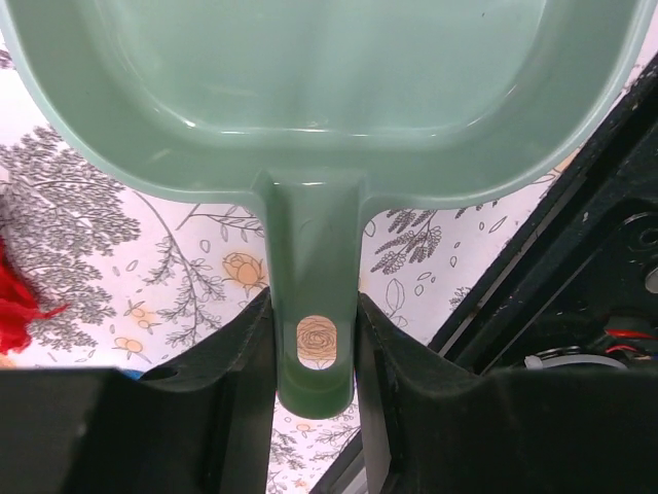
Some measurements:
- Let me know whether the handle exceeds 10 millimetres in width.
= Yep.
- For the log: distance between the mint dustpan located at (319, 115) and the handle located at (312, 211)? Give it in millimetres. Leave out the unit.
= 35
